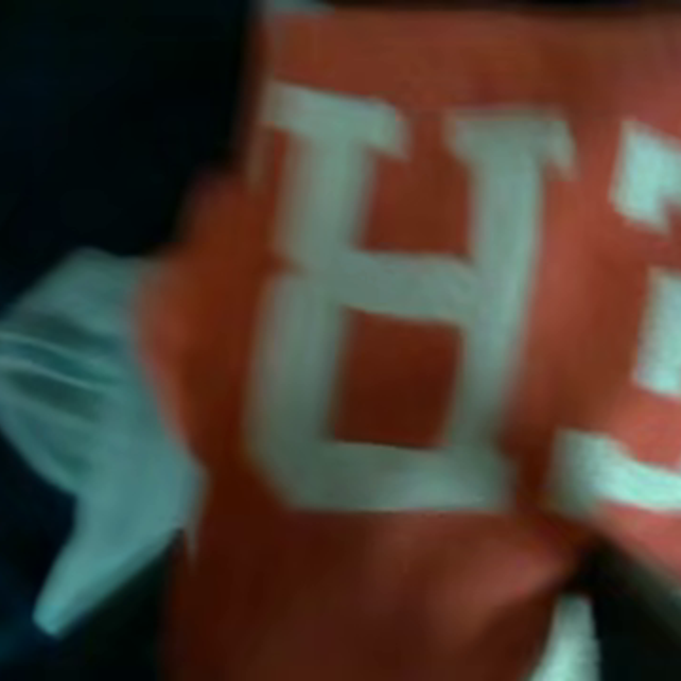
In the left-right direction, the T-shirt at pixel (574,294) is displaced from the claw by 3.0cm right.
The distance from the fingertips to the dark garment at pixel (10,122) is 12.9cm.
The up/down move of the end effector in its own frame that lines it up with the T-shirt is 3.4cm up.
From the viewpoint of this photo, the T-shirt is 10.2cm away.
